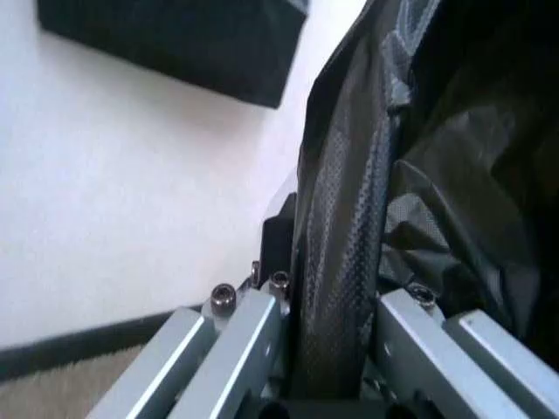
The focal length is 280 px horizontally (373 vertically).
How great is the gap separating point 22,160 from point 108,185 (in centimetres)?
9.4

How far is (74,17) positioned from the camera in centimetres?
28.4

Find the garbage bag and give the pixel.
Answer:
(336, 261)

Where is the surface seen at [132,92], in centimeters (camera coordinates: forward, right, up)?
(36.2, -18.7, 11.4)

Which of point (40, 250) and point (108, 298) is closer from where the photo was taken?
point (40, 250)

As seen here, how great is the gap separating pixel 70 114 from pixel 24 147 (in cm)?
5.5

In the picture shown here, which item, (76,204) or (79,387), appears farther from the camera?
(79,387)

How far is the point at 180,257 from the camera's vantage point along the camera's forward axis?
530 millimetres

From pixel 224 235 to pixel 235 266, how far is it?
83mm

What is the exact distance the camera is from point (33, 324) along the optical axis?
1.379ft

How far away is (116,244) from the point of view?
445 millimetres

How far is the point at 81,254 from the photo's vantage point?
0.417 meters

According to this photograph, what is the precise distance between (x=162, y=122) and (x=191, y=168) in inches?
3.04

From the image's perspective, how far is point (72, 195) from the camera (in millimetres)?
375

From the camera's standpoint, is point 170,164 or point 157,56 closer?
point 157,56

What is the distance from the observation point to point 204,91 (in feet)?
1.371

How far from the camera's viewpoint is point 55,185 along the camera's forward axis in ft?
1.173

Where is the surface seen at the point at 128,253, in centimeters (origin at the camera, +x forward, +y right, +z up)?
(46.3, -24.4, -5.3)
